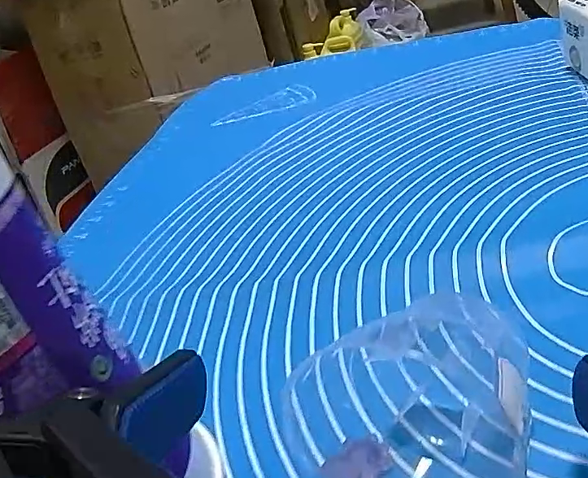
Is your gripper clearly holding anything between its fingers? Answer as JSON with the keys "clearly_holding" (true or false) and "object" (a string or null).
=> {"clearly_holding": false, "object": null}
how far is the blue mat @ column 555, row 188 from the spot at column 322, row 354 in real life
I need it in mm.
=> 135mm.
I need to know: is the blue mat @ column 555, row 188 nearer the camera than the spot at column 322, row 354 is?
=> No.
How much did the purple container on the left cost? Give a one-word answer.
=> Unknown
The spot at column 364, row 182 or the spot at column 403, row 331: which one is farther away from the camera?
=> The spot at column 364, row 182.
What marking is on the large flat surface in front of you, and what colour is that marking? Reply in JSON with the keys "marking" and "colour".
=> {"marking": "curved concentric lines", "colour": "white"}
